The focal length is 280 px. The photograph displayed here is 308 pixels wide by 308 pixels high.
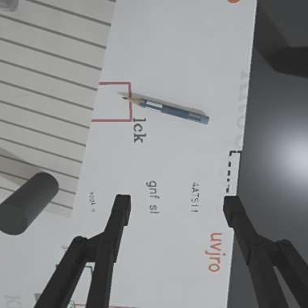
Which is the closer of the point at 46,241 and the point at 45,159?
the point at 45,159

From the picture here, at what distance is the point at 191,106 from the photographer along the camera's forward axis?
1.084ft

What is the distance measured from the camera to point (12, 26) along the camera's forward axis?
0.316 metres

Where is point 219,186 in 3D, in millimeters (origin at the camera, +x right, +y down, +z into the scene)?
(86, 43, 363)

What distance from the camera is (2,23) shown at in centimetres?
31.6

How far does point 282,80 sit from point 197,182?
859 millimetres

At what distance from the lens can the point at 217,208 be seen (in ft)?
1.229

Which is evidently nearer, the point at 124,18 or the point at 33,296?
the point at 124,18

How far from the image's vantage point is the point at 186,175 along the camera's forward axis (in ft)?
1.186

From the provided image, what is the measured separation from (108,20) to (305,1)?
93.6cm

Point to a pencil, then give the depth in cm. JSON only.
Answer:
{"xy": [169, 110], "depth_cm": 32.5}

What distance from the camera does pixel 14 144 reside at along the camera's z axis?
1.204 feet

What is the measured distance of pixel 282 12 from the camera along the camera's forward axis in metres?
0.964

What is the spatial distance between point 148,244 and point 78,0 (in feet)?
1.060

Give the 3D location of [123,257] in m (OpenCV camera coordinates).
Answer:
(-0.046, 0.154, 0.416)

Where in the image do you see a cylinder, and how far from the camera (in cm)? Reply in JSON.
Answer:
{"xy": [25, 204], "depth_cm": 30.9}

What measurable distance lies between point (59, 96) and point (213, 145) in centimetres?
19.8

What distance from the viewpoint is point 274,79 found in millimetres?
1042

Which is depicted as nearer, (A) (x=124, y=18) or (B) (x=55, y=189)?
(A) (x=124, y=18)
